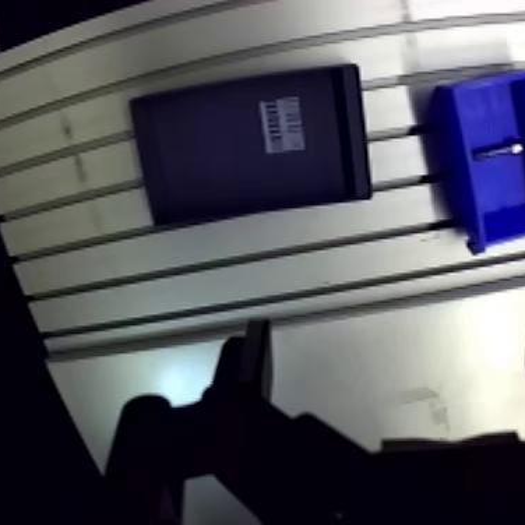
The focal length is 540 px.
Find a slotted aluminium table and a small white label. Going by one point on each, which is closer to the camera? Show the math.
Slotted aluminium table: at (418, 335), depth ≈ 57.0 cm
Small white label: at (282, 116), depth ≈ 48.2 cm
Comparison: 48.2 < 57.0
Closer to the camera: small white label
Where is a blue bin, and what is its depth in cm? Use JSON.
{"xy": [517, 196], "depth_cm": 51.6}
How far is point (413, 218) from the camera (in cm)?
52.8
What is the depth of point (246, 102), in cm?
47.7
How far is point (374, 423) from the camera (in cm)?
61.5
